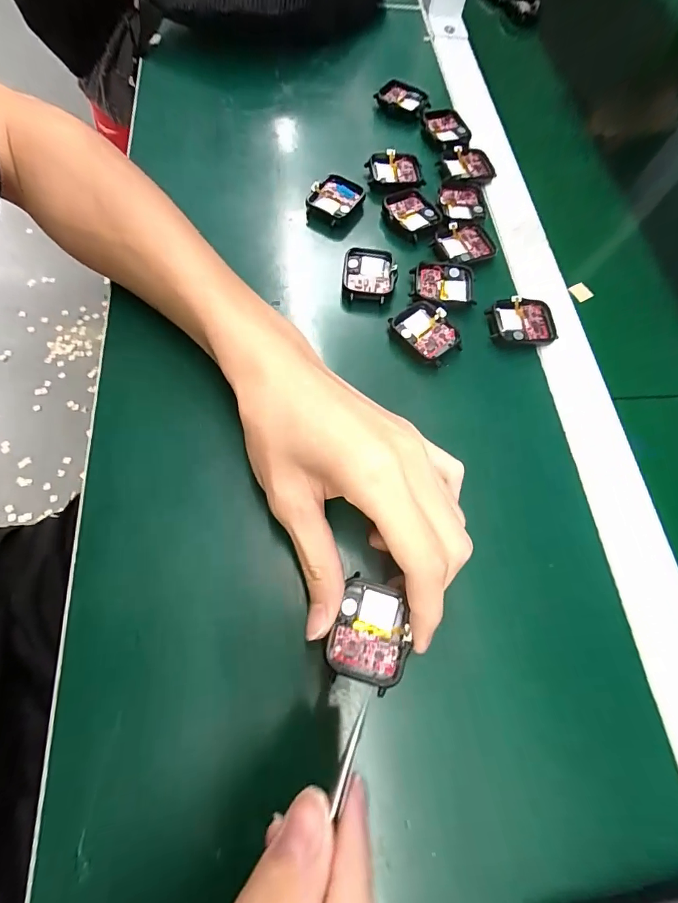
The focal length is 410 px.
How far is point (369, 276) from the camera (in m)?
0.290
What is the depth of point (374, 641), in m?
0.186
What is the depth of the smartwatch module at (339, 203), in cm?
32.3
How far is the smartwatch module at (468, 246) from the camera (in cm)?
31.4
